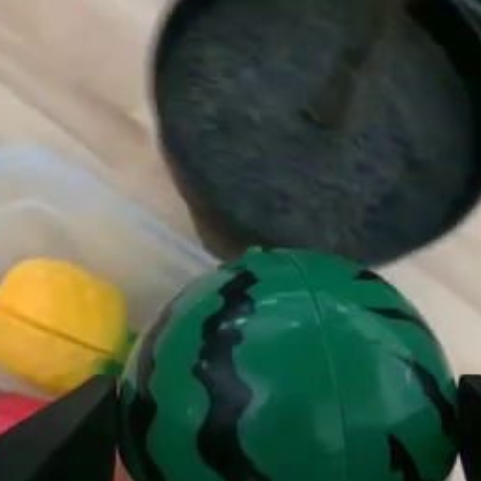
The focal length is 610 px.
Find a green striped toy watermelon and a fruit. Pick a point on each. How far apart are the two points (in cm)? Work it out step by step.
Green striped toy watermelon: pixel (287, 384), depth ≈ 9.0 cm
Fruit: pixel (49, 326), depth ≈ 21.7 cm
Offset in the image plane ≈ 7.6 cm
Depth offset = 21.7 - 9.0 = 12.7 cm
Straight-line distance = sqrt(offset in the image plane^2 + depth offset^2) = sqrt(7.6^2 + 12.7^2) = 14.8 cm
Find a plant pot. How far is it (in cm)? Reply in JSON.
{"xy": [420, 113], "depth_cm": 22.4}
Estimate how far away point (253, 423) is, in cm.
8.9
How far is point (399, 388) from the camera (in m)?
0.093
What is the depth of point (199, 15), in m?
0.211
